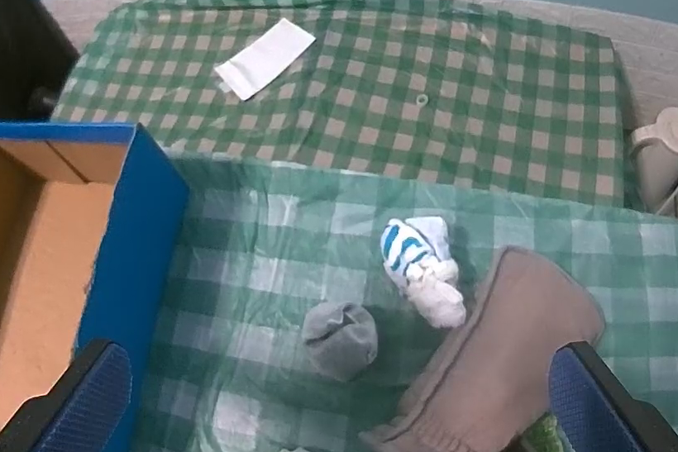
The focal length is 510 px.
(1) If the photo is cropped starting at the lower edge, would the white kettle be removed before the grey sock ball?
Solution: no
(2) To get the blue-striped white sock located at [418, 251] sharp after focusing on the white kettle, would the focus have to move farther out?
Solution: no
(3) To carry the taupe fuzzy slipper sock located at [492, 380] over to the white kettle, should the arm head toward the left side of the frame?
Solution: no
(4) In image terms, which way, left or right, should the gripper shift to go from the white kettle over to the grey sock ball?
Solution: left
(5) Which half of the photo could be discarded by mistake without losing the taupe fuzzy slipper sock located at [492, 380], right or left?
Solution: left
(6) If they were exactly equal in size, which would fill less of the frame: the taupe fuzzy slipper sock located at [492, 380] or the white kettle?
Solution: the white kettle
